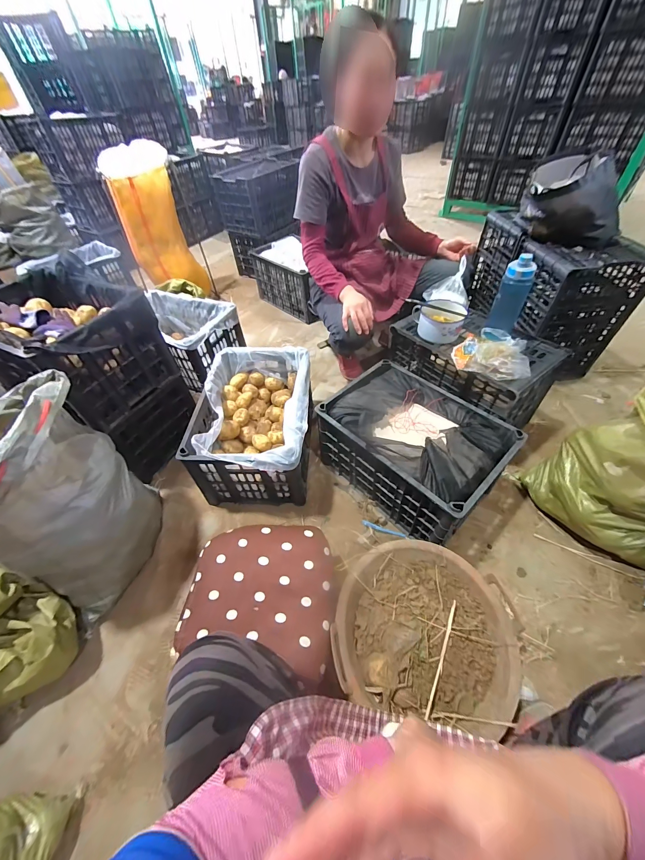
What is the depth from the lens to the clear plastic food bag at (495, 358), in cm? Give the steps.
Edges: (453, 348), (530, 371)
True size across the line of sight ≈ 24.8 cm
Size in pixels = √((530 - 453)² + (371 - 348)²) = 80 px
Focal length ≈ 310 px
Distance from the camera = focal length × true size / size in pixels = 310 × 24.8 / 80 = 96.1 cm
